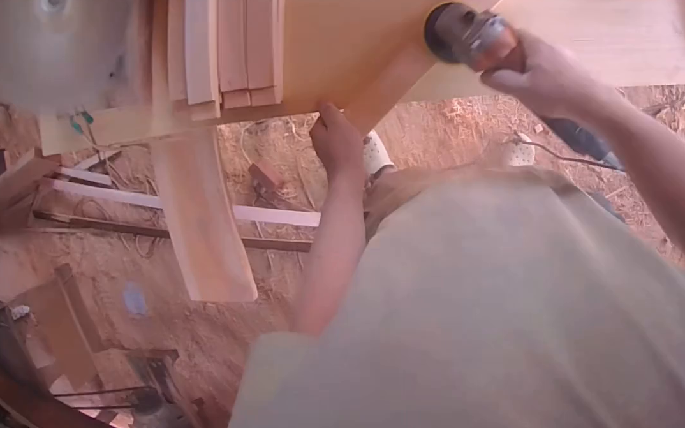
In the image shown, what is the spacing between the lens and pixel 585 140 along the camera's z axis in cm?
40.0

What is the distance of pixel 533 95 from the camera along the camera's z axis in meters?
0.375

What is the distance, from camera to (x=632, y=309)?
18.6 centimetres

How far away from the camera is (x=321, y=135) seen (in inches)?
21.30

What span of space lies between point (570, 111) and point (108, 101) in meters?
0.714

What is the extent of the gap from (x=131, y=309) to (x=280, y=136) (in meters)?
1.116

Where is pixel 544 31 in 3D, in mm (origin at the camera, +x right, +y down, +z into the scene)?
(318, -289, 514)

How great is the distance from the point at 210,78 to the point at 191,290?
0.402 metres

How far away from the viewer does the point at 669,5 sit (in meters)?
0.391

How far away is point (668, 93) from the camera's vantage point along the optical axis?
1020mm

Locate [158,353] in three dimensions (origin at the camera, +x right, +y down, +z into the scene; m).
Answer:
(-0.887, 0.675, 1.622)

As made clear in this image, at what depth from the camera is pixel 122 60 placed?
0.557 metres

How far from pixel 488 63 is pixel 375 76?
0.592 feet

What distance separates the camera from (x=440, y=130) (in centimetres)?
127.9

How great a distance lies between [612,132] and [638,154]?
35 mm

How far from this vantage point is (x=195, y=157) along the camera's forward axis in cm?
62.9

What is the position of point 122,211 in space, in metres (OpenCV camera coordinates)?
(-1.023, 0.027, 1.608)
